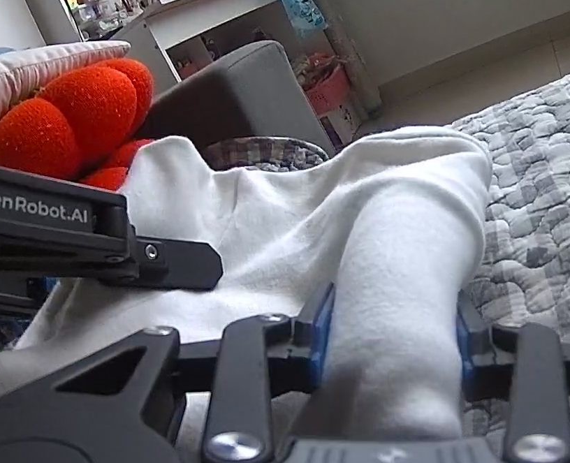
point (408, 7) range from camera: 197.5cm.
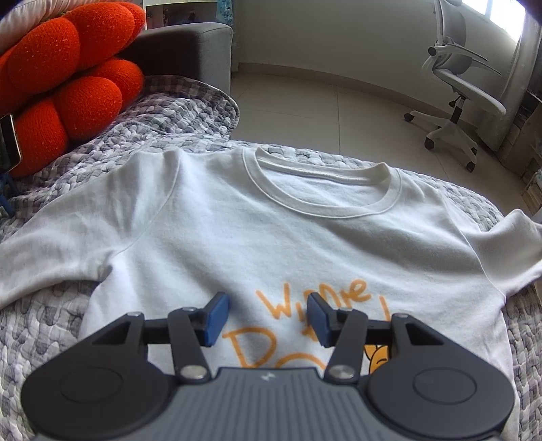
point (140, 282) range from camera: 16.2cm.
